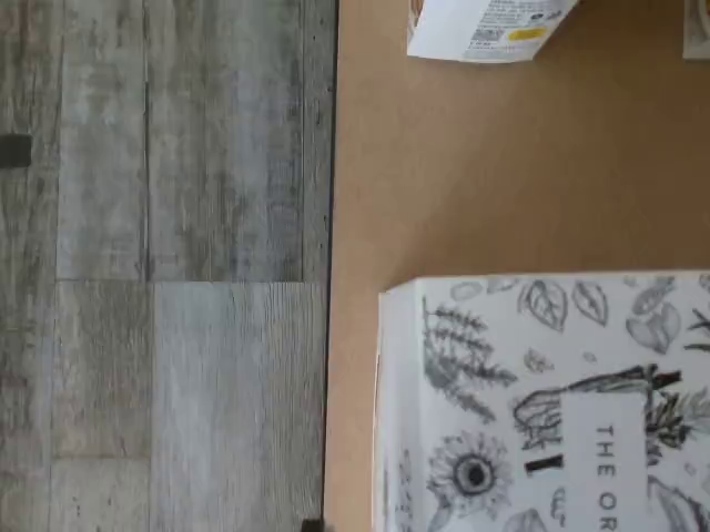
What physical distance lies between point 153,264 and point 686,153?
276 millimetres

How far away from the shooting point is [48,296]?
1.209ft

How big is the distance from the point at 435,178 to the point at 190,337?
0.541ft

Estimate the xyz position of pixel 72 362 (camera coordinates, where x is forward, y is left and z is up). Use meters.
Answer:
(0.368, 0.159, -0.046)

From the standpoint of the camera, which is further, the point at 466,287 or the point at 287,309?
the point at 287,309

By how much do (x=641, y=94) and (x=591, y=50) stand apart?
0.03 meters

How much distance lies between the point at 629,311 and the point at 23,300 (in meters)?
0.34

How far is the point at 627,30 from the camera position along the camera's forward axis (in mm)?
308

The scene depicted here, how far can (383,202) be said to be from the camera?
303 millimetres

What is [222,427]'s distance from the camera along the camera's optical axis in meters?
0.37

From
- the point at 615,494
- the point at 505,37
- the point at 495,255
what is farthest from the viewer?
the point at 495,255

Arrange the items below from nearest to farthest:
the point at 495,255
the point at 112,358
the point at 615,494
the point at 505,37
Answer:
the point at 615,494 → the point at 505,37 → the point at 495,255 → the point at 112,358

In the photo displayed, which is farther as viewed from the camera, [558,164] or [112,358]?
[112,358]

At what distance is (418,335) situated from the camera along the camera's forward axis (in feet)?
0.40

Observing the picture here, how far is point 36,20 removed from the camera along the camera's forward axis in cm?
37.5

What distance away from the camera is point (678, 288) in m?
0.12

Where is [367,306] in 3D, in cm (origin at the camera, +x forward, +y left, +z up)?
(30.1, -0.1, -1.3)

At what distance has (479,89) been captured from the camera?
305 millimetres

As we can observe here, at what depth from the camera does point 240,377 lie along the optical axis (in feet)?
1.22

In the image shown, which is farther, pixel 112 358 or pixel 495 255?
pixel 112 358

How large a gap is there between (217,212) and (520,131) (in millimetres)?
171

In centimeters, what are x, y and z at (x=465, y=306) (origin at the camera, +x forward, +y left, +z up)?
(12.1, -1.8, -0.5)

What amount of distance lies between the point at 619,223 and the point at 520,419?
21.2 cm
